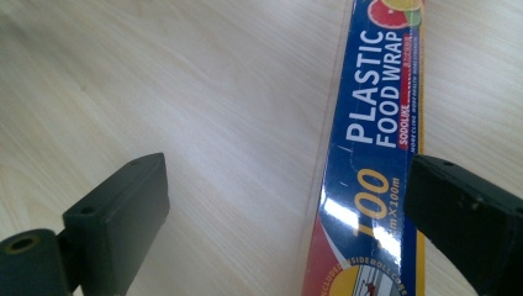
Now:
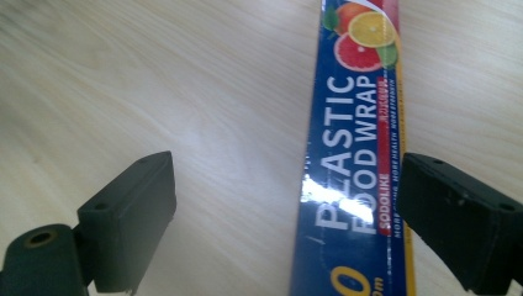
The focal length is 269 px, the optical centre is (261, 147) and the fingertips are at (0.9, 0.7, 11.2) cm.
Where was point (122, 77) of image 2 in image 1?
[165, 26]
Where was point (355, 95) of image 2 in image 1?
[384, 46]
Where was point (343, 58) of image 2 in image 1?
[375, 17]
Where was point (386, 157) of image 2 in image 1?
[407, 92]
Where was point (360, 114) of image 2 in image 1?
[387, 60]
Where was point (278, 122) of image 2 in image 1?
[306, 77]
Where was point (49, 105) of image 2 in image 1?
[96, 43]
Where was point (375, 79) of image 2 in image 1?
[402, 35]
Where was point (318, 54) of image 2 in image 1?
[354, 13]
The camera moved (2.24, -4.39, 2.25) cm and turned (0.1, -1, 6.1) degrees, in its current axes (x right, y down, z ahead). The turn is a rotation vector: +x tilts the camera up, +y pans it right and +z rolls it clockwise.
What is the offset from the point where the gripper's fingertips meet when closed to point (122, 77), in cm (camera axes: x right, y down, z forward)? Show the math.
Match in image 1: (165, 26)
Lens distortion: small
Corrected for the turn = (165, 26) rotated by (-0.1, 1, -6.1) degrees = (158, 38)
Disparity in y = 38 - 77 = -39 px
Pixels from centre = 38 - 147 = -109 px
Depth = (focal length × move down - pixels from centre × move ahead) / disparity = (269 × (-4.39) - (-109) × 2.25) / (-39) = (-1180.91 - (-245.25)) / (-39) = -935.66 / (-39) = 24.0 cm
Right of the camera ≈ -12.4 cm
Down from the camera ≈ -6.4 cm
Offset = (right, down, depth) - fingertips = (-12.4, -6.4, 24.0) - (0.9, 0.7, 11.2) = (-13.3, -7.1, 12.8) cm
Between the fingers? no
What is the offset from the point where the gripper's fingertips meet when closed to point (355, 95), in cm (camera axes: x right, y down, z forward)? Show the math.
Match in image 1: (384, 46)
Lens distortion: small
Corrected for the turn = (384, 46) rotated by (-0.1, 1, -6.1) degrees = (378, 33)
Disparity in y = 33 - 95 = -62 px
Pixels from centre = 33 - 147 = -114 px
Depth = (focal length × move down - pixels from centre × move ahead) / disparity = (269 × (-4.39) - (-114) × 2.25) / (-62) = (-1180.91 - (-256.5)) / (-62) = -924.41 / (-62) = 14.9 cm
Right of the camera = (x - centre x) × depth / focal length = (355 - 261) × 14.9 / 269 = 5.2 cm
Down from the camera = (y - centre y) × depth / focal length = (95 - 147) × 14.9 / 269 = -2.9 cm
Offset = (right, down, depth) - fingertips = (5.2, -2.9, 14.9) - (0.9, 0.7, 11.2) = (4.3, -3.6, 3.7) cm
Between the fingers? no
